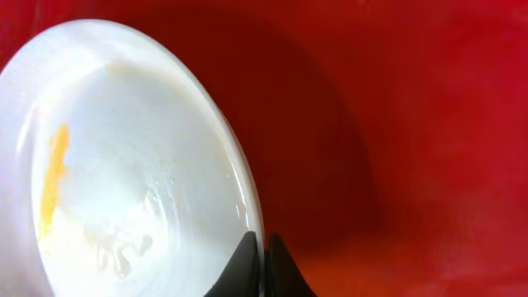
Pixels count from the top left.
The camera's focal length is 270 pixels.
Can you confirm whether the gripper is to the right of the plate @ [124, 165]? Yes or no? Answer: yes
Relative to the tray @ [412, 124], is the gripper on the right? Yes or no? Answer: no
